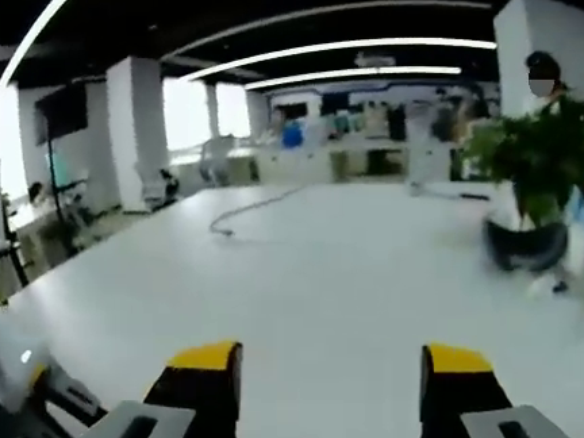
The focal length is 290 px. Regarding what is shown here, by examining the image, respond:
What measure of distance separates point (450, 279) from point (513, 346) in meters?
0.182

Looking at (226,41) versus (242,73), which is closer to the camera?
(226,41)

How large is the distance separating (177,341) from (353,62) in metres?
5.580

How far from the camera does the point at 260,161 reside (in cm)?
306.9

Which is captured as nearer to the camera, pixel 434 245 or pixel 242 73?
pixel 434 245

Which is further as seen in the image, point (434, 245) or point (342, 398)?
point (434, 245)

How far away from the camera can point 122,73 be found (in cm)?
350.7

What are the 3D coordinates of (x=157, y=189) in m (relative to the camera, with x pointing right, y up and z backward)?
(-1.715, 0.351, -3.338)

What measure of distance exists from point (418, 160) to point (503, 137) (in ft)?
7.588

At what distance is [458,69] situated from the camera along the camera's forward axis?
14.086 feet

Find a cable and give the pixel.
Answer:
(229, 233)

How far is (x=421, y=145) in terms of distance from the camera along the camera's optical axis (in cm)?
261.0

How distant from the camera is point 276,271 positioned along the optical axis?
54.4 cm

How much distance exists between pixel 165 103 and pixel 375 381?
5556 millimetres

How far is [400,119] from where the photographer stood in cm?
323.0

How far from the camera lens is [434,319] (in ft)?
1.110

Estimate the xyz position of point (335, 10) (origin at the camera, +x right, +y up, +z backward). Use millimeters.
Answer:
(500, 2808, -3065)

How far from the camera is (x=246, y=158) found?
3260 millimetres
